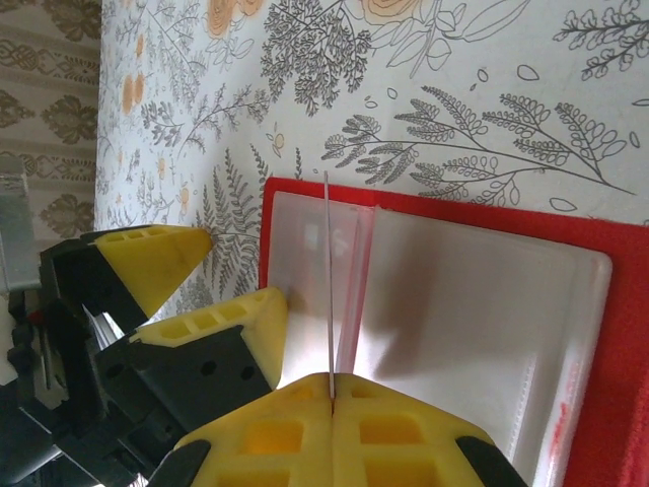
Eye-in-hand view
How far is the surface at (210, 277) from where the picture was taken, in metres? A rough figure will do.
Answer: 0.26 metres
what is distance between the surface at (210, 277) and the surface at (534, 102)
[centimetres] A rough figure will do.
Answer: 21 centimetres
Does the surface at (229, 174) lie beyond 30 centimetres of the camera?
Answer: No
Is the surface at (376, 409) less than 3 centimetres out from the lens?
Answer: No
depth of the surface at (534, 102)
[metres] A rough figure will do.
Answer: 0.10 metres
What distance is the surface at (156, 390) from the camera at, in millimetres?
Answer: 130 millimetres
